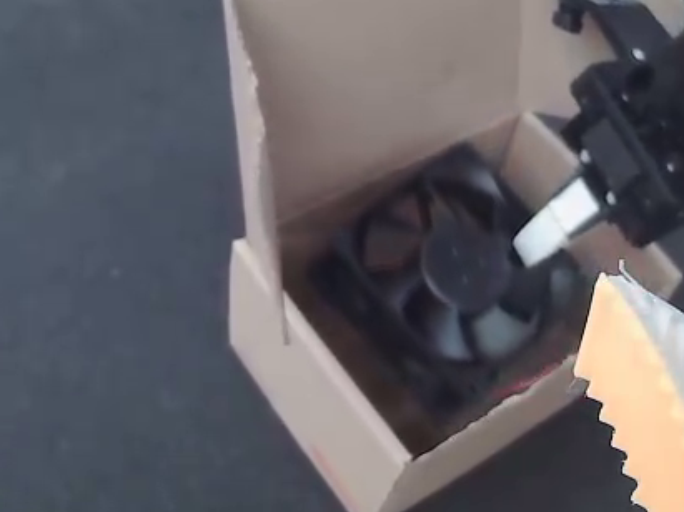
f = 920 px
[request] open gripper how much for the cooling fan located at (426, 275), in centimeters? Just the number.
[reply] 9.3
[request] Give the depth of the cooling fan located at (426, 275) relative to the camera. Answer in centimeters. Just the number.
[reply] 37.7
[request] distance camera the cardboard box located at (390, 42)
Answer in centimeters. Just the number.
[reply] 38.8
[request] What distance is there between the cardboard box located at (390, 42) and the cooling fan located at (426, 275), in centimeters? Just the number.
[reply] 10.0
